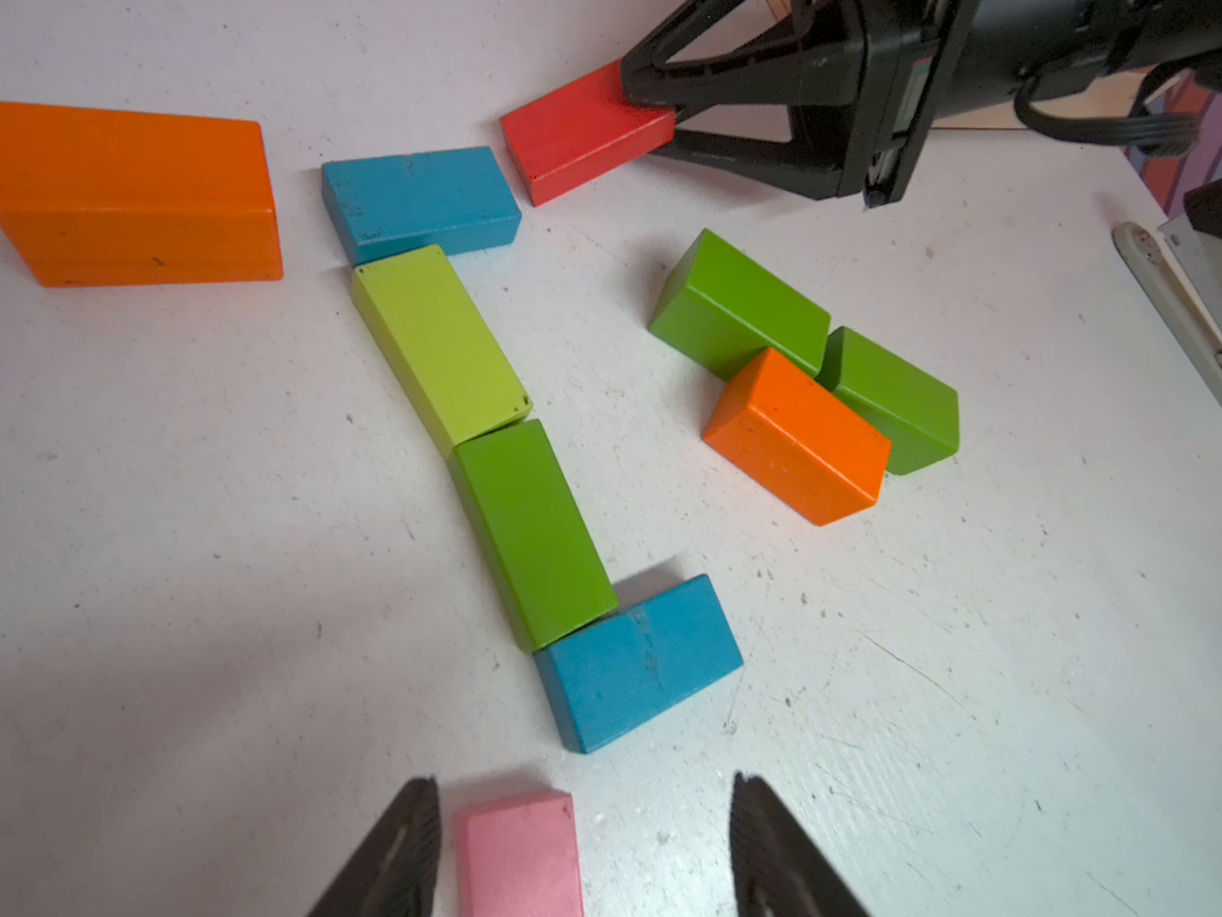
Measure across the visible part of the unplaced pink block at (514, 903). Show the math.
True size ~ 3.0 cm
Endpoints: (459, 907), (582, 900)
Apparent size = sqrt((582 - 459)**2 + (907 - 900)**2) = 123 px
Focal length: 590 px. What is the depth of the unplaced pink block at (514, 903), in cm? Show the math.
Distance = focal length * true size / apparent size = 590 * 3.0 / 123 = 14.4 cm
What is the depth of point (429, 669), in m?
0.164
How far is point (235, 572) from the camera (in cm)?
15.4
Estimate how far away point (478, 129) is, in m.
0.232
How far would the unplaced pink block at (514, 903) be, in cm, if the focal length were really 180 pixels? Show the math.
Distance = focal length * true size / apparent size = 180 * 3.0 / 123 = 4.4 cm
